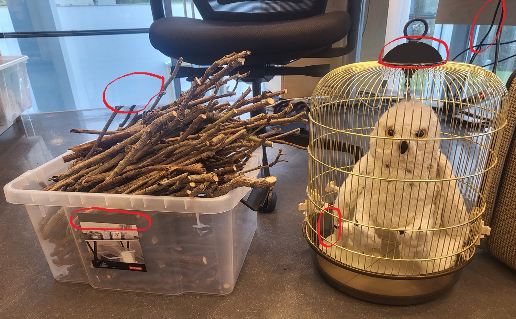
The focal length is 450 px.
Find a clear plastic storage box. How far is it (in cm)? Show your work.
Position in the image: (164, 245)
Edge pixels: (8, 199), (247, 249)
Apparent size = √((247 − 8)² + (249 − 199)²) = 244 px
Real size ≈ 44.8 cm
Depth = focal length × real size / apparent size = 450 × 44.8 / 244 = 82.6 cm
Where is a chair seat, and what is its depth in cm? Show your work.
Position in the image: (247, 37)
Edge pixels: (150, 40), (347, 32)
Apparent size = √((347 − 150)² + (40 − 32)²) = 197 px
Real size ≈ 44.9 cm
Depth = focal length × real size / apparent size = 450 × 44.9 / 197 = 102.6 cm
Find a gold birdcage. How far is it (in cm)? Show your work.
Position in the image: (401, 172)
Edge pixels: (372, 300), (423, 21)
Apparent size = √((423 − 372)² + (300 − 21)²) = 284 px
Real size ≈ 51.1 cm
Depth = focal length × real size / apparent size = 450 × 51.1 / 284 = 81.0 cm
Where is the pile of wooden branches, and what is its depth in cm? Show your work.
Position in the image: (179, 144)
Edge pixels: (45, 187), (305, 113)
Apparent size = √((305 − 45)² + (187 − 113)²) = 270 px
Real size ≈ 49.6 cm
Depth = focal length × real size / apparent size = 450 × 49.6 / 270 = 82.7 cm
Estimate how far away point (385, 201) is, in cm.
80.5
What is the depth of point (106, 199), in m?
0.78
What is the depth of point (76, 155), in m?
0.89
